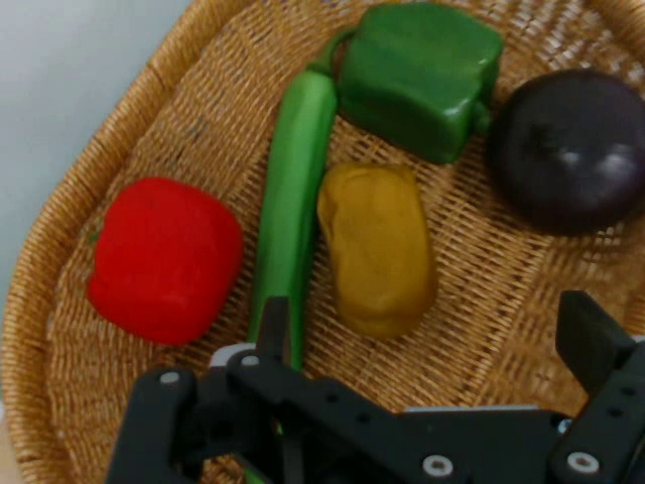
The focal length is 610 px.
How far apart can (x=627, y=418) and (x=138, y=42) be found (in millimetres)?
366

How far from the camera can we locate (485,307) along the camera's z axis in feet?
1.053

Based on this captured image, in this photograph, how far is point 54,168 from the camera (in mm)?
364

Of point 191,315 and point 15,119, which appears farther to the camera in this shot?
point 15,119

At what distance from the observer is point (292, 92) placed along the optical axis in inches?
13.36

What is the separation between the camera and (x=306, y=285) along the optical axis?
321 mm

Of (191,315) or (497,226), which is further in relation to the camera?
(497,226)

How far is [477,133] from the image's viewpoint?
0.346 meters

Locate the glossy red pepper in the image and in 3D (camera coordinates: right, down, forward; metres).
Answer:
(161, 257), at (-0.072, 0.007, 0.271)

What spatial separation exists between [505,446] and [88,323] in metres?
0.252

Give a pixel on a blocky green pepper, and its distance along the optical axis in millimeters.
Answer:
(423, 76), 304 millimeters

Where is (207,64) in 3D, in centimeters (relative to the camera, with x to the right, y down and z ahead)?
(-6.3, -9.7, 33.4)

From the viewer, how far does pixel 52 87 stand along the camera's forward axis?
0.382 m

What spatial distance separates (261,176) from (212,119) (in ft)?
0.139

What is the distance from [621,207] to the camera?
0.280 m

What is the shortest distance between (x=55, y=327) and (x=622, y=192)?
0.269m

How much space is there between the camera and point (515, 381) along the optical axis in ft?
1.004

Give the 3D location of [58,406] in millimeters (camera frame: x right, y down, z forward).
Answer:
(-121, 76, 282)

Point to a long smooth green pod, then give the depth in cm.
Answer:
(291,202), 31.6 cm

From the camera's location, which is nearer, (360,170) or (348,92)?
(360,170)
